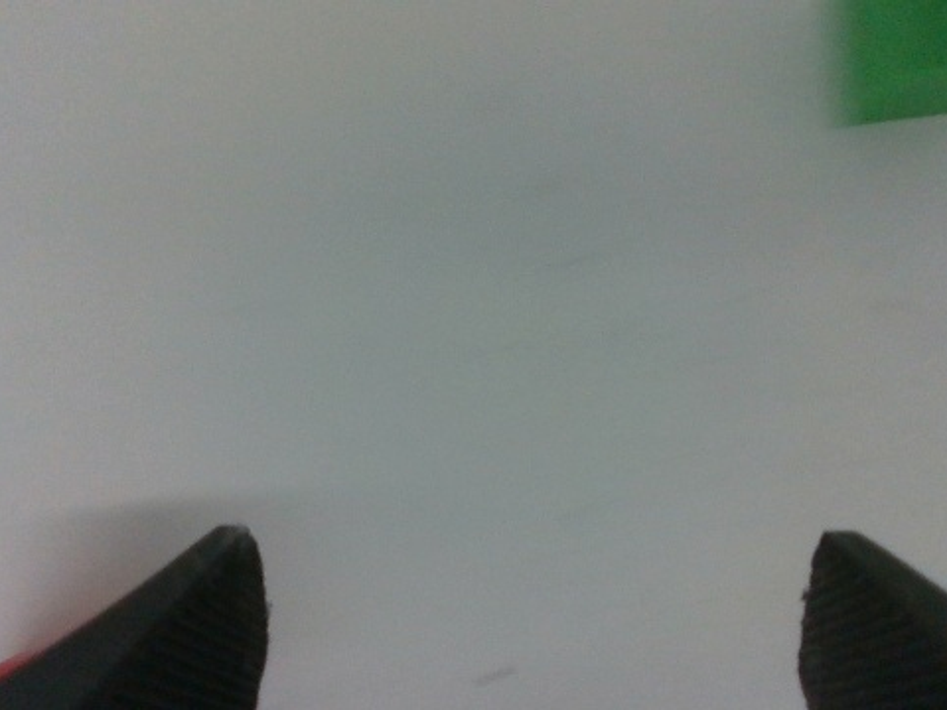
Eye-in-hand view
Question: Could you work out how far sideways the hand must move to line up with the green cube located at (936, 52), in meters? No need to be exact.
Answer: Right by 0.13 meters.

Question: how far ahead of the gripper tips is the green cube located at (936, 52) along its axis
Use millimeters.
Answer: Approximately 197 millimeters.

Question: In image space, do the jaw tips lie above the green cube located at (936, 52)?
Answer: No.

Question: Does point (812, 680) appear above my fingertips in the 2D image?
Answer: No.

